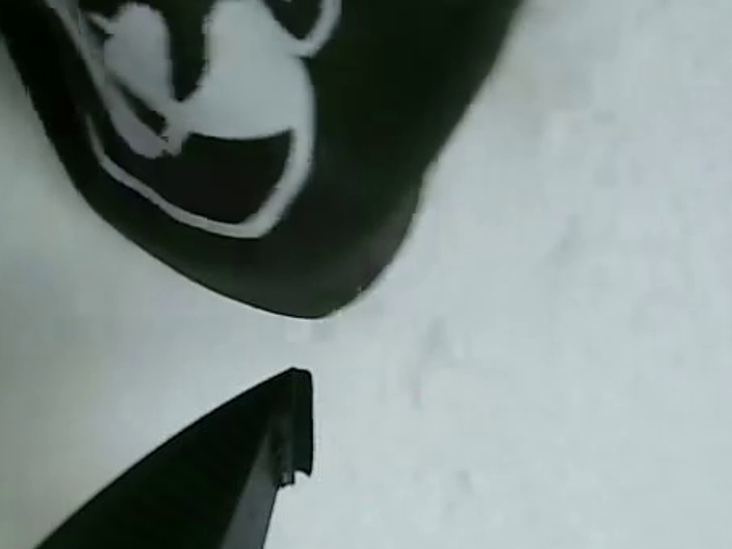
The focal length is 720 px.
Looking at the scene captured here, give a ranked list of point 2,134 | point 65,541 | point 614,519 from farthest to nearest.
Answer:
point 614,519
point 2,134
point 65,541

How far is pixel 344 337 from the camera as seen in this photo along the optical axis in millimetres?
190

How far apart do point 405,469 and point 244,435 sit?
0.314ft

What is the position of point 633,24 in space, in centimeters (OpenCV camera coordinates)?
(6.5, -6.1, 17.9)

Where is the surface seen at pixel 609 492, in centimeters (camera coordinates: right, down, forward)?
(6.8, 6.1, 20.4)

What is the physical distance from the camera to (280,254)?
18.1 cm

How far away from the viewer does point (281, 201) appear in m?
0.17

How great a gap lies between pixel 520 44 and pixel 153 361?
0.12 m

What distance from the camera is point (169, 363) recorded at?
188 mm

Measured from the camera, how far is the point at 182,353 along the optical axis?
0.19m

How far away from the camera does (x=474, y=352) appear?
193 mm

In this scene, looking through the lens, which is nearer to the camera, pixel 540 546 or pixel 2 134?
pixel 2 134

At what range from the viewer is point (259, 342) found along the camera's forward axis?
18.9 centimetres

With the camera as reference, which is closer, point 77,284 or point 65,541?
point 65,541

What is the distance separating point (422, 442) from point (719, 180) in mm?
103

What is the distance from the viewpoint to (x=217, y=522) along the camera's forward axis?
9.3cm

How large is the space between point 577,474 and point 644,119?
9.7cm

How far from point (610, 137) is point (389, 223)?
6.0 centimetres

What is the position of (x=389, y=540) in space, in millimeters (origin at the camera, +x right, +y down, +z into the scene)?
(7, 75, 202)

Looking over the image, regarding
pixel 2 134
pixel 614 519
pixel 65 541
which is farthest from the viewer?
pixel 614 519

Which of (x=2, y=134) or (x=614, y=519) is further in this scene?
(x=614, y=519)

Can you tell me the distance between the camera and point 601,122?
183mm

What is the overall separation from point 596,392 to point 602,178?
58 millimetres
